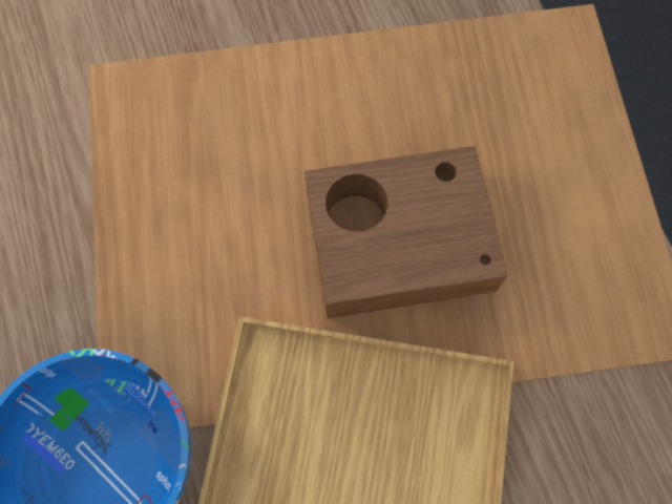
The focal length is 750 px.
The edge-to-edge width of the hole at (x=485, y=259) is 0.7 cm.
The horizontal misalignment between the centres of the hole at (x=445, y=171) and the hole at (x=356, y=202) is 6.4 cm.
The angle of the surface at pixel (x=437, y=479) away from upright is 90 degrees.
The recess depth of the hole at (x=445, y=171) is 1.5 cm.
